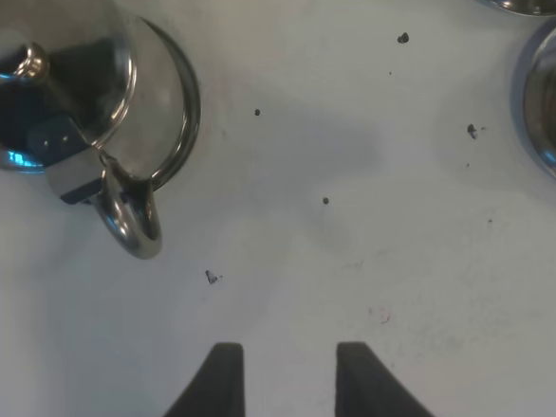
Is the distance from the camera to the surface at column 510, row 120 smaller than the distance from the camera to the shiny rounded stainless steel teapot @ column 56, row 81?
no
What is the depth separation between the surface at column 110, row 191 and the surface at column 545, row 51, the farther of the two? No need to be exact. Answer in a sentence.
Relative to the camera, the surface at column 545, row 51 is deeper than the surface at column 110, row 191 by 7 centimeters.
